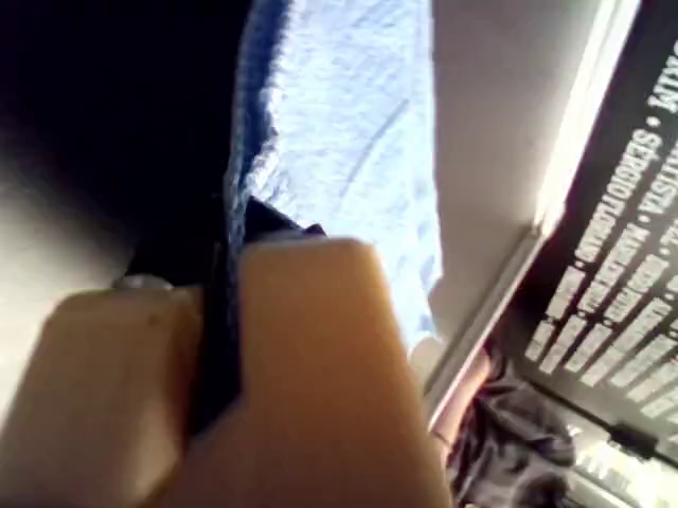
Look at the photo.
the spot at 515,407 range from camera (cm): 125
measured depth of the spot at 532,445 (cm): 127
the spot at 486,447 depth value (cm): 124
camera range to the spot at 528,472 (cm): 128
foreground pick, the spot at 447,384 vs the spot at 504,378: spot at 447,384
viewer distance to the spot at 511,439 (cm): 127
